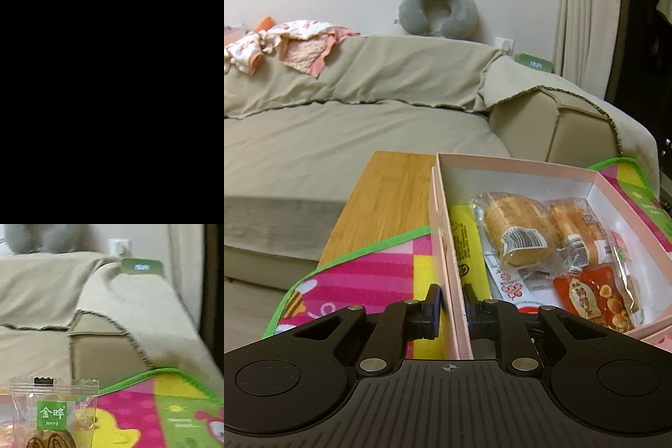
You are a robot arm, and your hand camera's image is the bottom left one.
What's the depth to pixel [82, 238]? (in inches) Depth: 51.4 inches.
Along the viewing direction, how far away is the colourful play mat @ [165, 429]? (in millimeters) Somewhere near 481 millimeters.
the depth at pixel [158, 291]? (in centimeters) It's roughly 85.6 centimeters from the lens.
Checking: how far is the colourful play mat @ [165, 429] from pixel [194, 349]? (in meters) The distance is about 0.154 meters.
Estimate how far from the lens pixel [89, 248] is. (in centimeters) It's roughly 131.9 centimeters from the lens.
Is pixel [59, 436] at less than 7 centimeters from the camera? No
